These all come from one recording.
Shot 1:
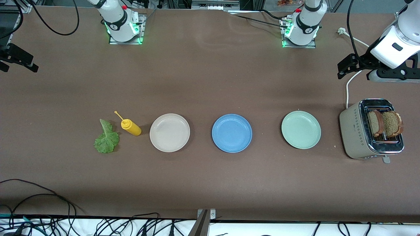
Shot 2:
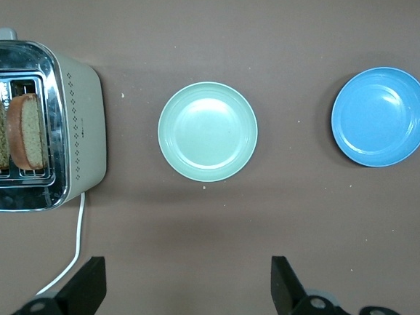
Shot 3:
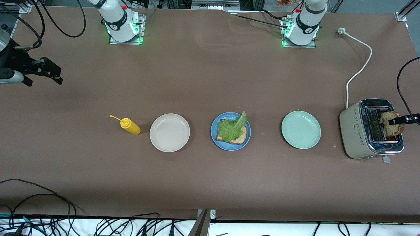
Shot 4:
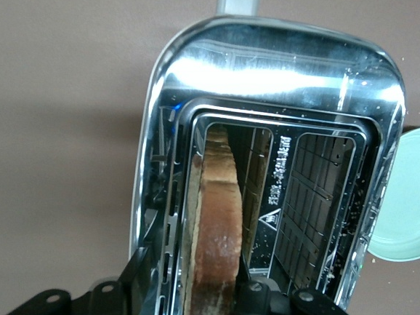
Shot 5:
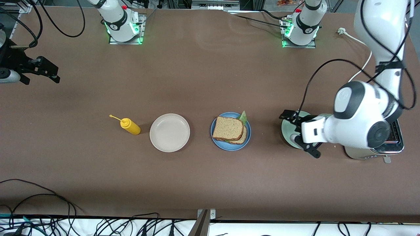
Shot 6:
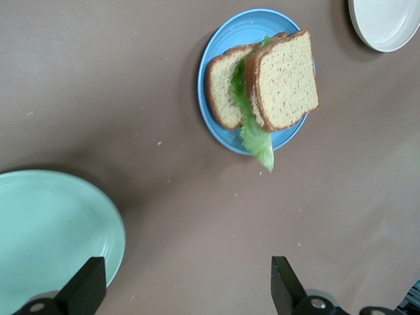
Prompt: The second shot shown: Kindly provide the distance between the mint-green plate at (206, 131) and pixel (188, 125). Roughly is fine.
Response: 4cm

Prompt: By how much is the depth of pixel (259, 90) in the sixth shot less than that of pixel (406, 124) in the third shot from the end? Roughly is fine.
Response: 6cm

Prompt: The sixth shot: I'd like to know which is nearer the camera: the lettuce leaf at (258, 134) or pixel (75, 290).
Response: Pixel (75, 290)

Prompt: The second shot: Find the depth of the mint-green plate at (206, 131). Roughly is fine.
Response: 58cm

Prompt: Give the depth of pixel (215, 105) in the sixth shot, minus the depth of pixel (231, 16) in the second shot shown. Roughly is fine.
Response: -18cm

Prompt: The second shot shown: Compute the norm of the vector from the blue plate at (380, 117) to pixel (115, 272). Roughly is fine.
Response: 65cm

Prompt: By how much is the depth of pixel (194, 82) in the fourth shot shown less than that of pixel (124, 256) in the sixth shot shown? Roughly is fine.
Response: 25cm

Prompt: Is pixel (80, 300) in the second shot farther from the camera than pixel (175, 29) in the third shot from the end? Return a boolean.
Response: False

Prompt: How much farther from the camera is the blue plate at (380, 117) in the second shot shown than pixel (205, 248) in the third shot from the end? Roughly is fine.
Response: 46cm

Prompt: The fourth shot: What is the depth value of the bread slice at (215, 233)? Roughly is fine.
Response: 12cm

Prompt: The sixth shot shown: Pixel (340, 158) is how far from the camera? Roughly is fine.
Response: 54cm

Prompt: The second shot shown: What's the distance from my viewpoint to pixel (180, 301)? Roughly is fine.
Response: 63cm

